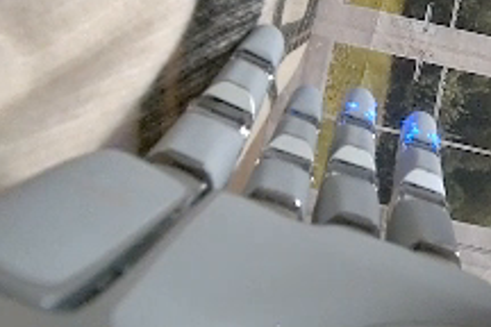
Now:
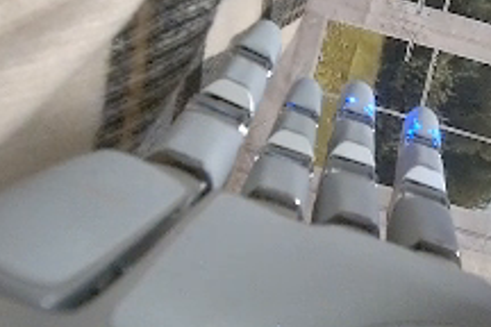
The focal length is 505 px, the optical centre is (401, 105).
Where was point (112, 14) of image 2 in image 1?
[150, 59]
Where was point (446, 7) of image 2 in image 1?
[453, 24]
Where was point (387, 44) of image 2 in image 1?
[395, 64]
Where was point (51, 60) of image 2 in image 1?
[92, 114]
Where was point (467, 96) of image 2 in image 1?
[478, 112]
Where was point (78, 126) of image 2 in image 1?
hidden
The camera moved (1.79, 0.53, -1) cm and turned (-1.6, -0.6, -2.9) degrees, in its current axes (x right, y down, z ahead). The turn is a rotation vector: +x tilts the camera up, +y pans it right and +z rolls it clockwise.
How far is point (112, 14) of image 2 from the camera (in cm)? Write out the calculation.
In image 1: (150, 59)
Lens distortion: small, but non-square pixels can throw off triangulation
Estimated depth ≈ 14.1 cm
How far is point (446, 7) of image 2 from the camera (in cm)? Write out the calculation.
In image 1: (453, 24)
Lens distortion: small, but non-square pixels can throw off triangulation
Estimated depth ≈ 57.6 cm
